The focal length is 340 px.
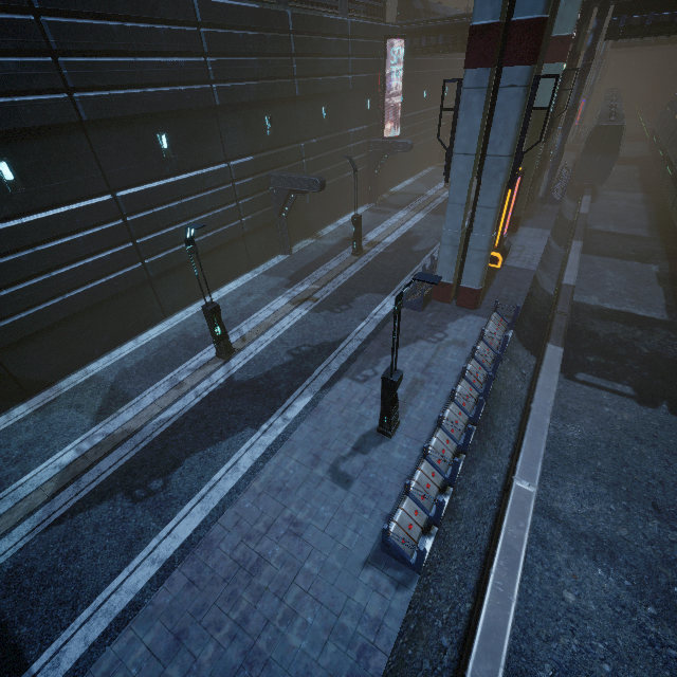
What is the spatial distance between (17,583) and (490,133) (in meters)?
18.9

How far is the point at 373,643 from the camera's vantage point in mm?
6898

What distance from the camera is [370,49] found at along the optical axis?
2397cm

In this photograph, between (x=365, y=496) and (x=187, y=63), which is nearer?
(x=365, y=496)

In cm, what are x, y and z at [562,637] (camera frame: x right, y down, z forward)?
(506, 676, 765)

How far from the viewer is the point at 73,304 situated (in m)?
13.1

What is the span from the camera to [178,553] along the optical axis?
330 inches

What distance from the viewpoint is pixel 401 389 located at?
12359 millimetres

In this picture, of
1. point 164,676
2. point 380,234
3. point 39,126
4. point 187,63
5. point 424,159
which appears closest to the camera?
point 164,676

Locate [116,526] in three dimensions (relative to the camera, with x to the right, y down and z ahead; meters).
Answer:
(-5.89, 4.99, 8.99)

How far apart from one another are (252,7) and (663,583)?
25.5 meters

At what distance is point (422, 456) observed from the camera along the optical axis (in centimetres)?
909

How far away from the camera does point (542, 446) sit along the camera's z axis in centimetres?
1065

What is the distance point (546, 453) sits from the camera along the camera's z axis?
1127cm

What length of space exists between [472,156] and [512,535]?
1255 cm

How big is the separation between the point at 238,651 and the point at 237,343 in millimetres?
10450

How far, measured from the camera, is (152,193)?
564 inches

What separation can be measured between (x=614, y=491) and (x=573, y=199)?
3037cm

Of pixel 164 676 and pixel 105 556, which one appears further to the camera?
pixel 105 556

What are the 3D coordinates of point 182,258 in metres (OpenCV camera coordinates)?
(-7.56, -3.87, 16.41)

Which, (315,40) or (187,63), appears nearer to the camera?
(187,63)

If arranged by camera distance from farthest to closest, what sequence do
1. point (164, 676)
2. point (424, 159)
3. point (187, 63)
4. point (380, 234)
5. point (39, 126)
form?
point (424, 159) → point (380, 234) → point (187, 63) → point (39, 126) → point (164, 676)

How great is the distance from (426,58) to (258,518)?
39588 mm
